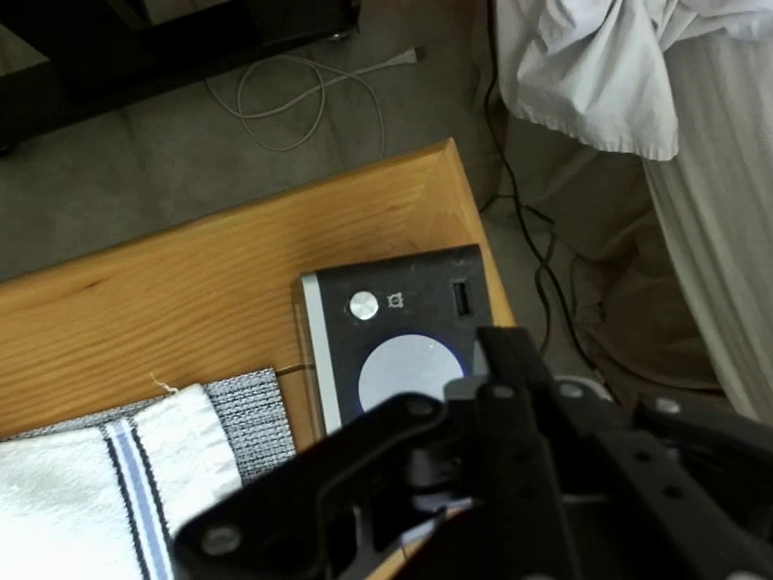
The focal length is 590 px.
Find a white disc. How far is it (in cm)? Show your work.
Location: (411, 365)
Edges: (360, 376), (458, 362)
Apparent span = sqrt((458 - 360)**2 + (376 - 362)**2) = 99 px
Physical span ~ 3.7 cm
Depth = focal length * physical span / apparent span = 590 * 3.7 / 99 = 22.1 cm
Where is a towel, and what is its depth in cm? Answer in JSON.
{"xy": [64, 502], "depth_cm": 27.4}
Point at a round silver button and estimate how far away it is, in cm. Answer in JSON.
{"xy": [365, 300], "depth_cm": 22.0}
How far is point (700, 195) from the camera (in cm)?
51.9
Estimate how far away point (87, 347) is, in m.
0.285
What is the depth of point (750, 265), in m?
0.492
